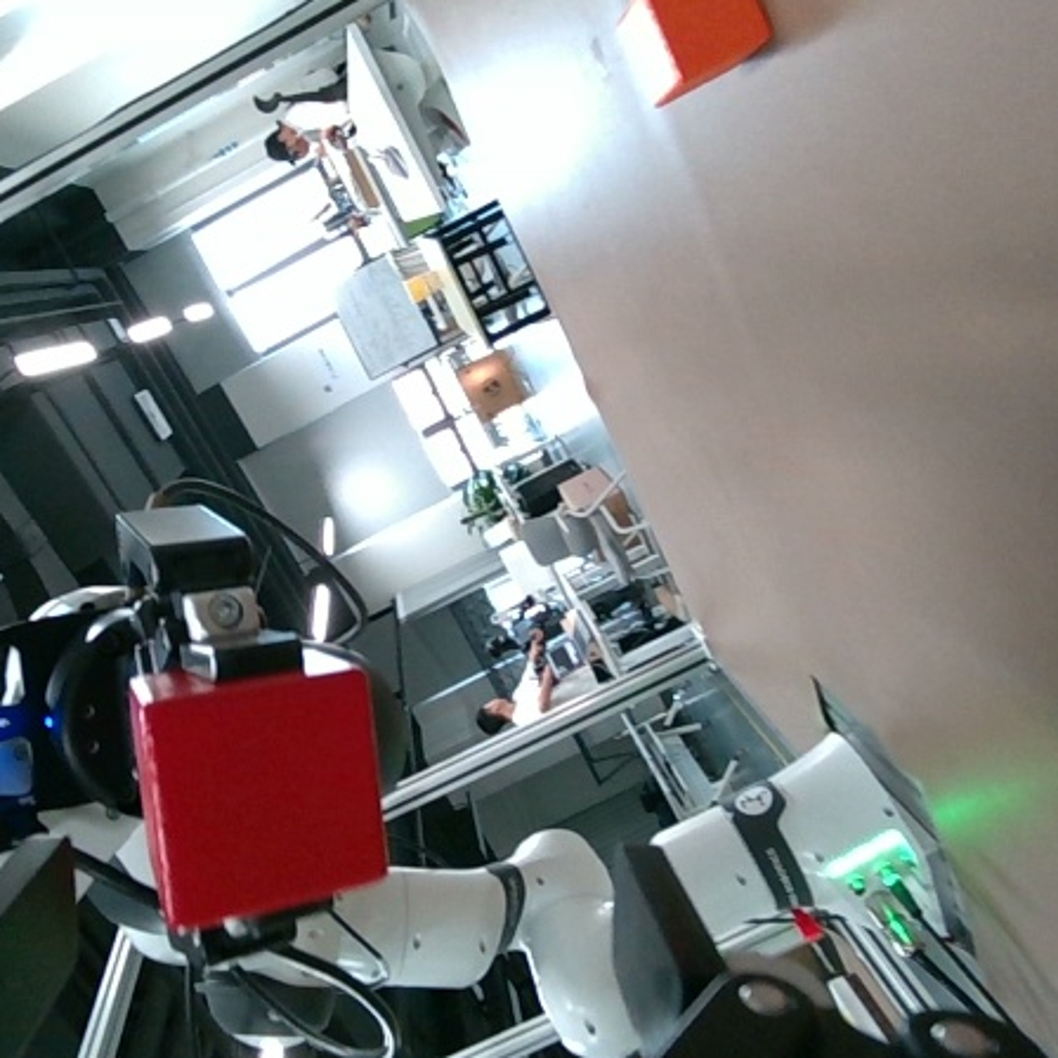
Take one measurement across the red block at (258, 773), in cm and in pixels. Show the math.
Physical span ≈ 6.3 cm
Opposite edges: (248, 679), (274, 912)
Span in pixels = √((274 − 248)² + (912 − 679)²) = 234 px
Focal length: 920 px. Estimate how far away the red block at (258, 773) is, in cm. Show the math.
Distance from the camera = focal length × physical span ÷ span in pixels = 920 × 6.3 ÷ 234 = 24.8 cm
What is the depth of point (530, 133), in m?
1.00
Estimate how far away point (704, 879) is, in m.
0.88
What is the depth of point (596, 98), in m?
0.74
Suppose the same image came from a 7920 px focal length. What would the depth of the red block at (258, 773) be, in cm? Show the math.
Distance from the camera = focal length × physical span ÷ span in pixels = 7920 × 6.3 ÷ 234 = 213.2 cm
